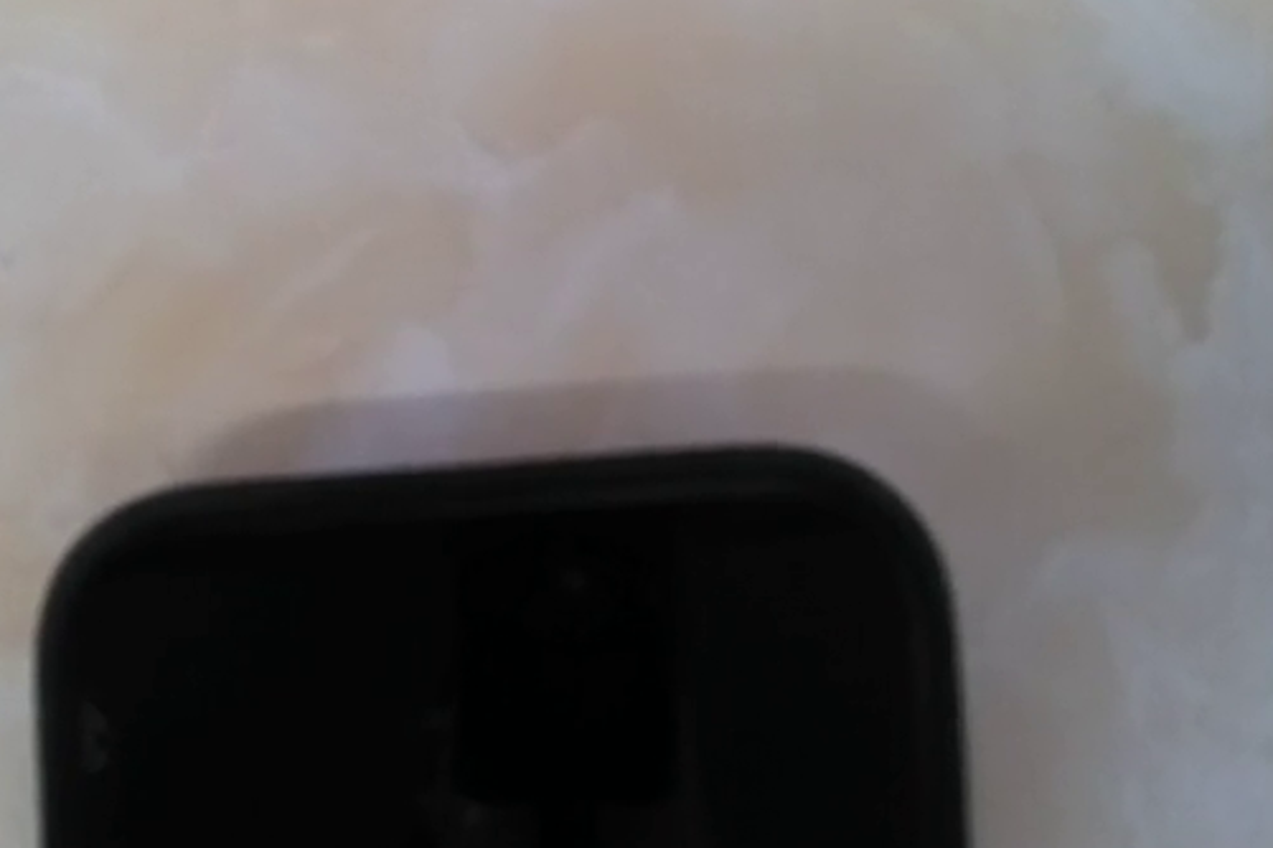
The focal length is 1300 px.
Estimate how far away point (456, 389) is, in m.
0.12
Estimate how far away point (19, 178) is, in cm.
12.3
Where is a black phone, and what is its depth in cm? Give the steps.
Location: (626, 709)
Edges: (39, 705), (959, 705)
Apparent size = 959 − 39 = 920 px
Physical size ≈ 7.9 cm
Distance from the camera = focal length × physical size ÷ apparent size = 1300 × 7.9 ÷ 920 = 11.2 cm
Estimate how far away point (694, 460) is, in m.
0.11
